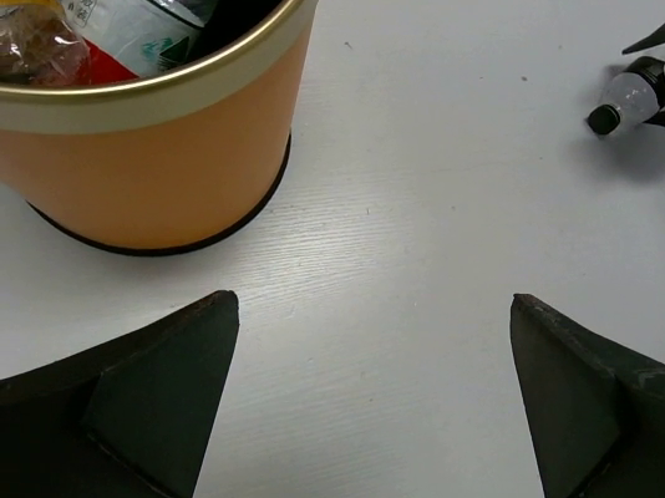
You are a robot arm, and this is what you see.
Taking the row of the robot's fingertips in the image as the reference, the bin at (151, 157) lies above it.
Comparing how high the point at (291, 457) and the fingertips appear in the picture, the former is lower.
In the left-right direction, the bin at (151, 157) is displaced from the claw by 10.6 cm left.
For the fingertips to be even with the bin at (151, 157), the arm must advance 9.4 cm.
